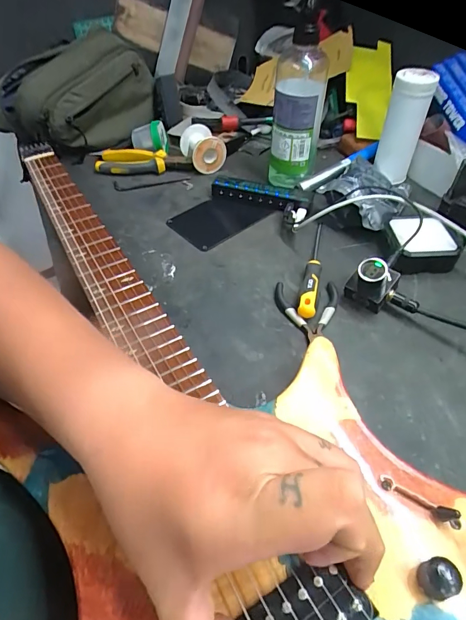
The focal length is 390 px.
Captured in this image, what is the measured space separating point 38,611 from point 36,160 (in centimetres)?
52.3

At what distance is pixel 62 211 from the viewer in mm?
457

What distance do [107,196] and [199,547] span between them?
506 mm

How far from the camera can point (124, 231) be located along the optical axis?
49.8 cm

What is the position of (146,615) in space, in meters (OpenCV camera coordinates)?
(-0.045, 0.161, 0.203)

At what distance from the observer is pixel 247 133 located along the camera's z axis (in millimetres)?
654

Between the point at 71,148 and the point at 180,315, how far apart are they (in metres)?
0.391

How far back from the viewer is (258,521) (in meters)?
0.152

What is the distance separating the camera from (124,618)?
0.203 meters

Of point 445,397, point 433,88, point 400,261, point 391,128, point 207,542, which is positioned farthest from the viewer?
point 391,128

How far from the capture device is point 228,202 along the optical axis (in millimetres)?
529

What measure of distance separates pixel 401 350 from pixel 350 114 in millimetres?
426

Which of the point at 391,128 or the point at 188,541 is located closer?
the point at 188,541

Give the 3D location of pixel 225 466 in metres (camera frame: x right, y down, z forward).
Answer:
(-0.003, 0.069, 0.171)

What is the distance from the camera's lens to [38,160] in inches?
21.31

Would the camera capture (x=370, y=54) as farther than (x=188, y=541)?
Yes

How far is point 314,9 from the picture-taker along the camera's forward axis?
1.411ft

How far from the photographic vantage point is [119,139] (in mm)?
628

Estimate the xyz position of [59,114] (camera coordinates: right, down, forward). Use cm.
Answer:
(-25.2, -28.4, 56.1)

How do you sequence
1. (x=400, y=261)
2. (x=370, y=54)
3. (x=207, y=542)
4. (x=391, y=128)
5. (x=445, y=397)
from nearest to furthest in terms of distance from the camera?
1. (x=207, y=542)
2. (x=445, y=397)
3. (x=400, y=261)
4. (x=391, y=128)
5. (x=370, y=54)

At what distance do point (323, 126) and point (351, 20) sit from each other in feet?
0.451

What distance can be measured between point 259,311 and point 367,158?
0.314 m

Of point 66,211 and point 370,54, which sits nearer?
point 66,211
